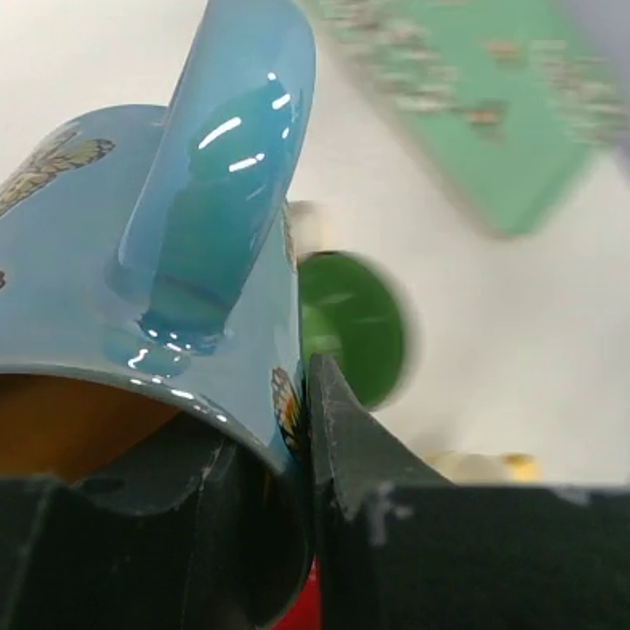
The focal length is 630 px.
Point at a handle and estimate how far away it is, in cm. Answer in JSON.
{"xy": [210, 199], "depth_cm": 8.4}
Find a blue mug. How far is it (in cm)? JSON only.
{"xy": [114, 298], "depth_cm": 9.1}
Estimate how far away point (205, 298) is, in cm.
9.2
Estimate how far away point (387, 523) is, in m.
0.03
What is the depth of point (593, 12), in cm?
71.9
